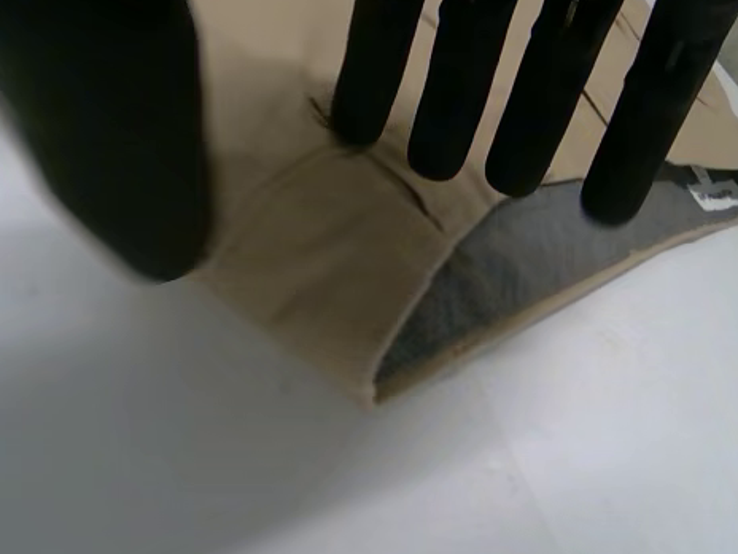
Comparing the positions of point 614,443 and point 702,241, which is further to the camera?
point 702,241

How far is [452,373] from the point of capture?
0.548 ft

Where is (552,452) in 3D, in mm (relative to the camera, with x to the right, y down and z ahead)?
(50, 48, 171)

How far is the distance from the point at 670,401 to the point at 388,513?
0.127 metres

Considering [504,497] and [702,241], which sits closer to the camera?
[504,497]

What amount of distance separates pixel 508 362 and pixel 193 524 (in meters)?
0.098

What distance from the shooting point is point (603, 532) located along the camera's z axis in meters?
0.165

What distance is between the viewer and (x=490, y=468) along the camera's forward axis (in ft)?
0.515

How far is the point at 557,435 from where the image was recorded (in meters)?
0.176

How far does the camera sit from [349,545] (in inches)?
5.07

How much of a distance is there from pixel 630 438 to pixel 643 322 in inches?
2.19

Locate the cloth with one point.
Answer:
[288, 206]

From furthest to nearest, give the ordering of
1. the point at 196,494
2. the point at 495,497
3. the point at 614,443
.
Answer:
the point at 614,443
the point at 495,497
the point at 196,494

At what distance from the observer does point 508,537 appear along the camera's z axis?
148 mm

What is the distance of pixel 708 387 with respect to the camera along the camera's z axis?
23.3 centimetres

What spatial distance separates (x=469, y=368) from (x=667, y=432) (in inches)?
3.25

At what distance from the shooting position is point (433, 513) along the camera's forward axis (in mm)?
142

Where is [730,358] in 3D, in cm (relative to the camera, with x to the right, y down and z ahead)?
(15.1, 3.4, 25.5)
